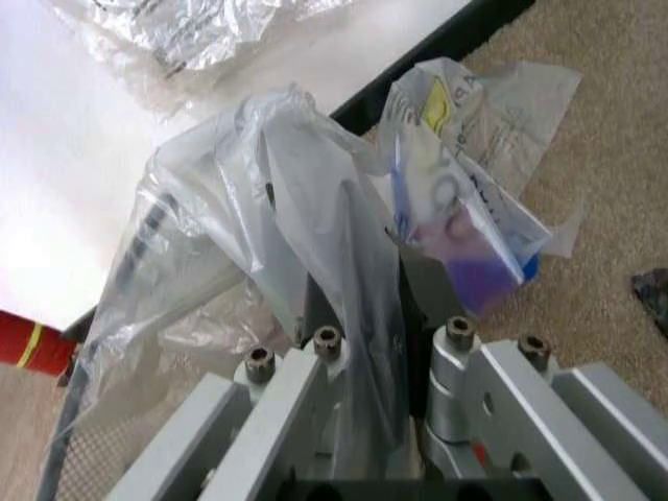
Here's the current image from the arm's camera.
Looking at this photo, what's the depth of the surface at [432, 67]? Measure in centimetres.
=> It's 39.8 cm away.
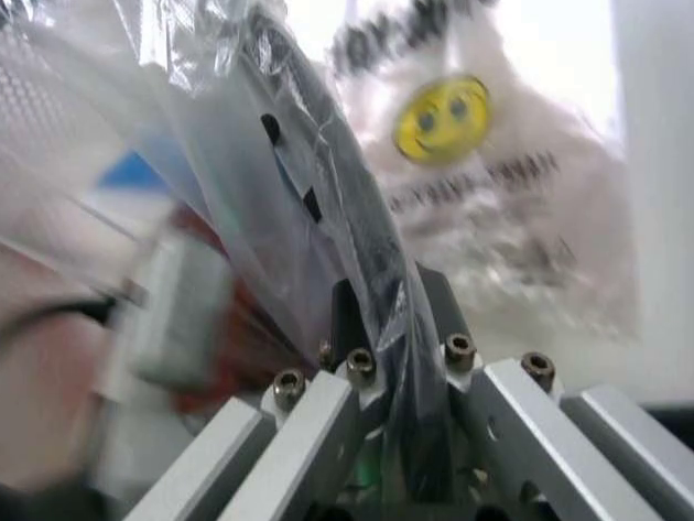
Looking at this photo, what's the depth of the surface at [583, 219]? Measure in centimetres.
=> It's 30.7 cm away.
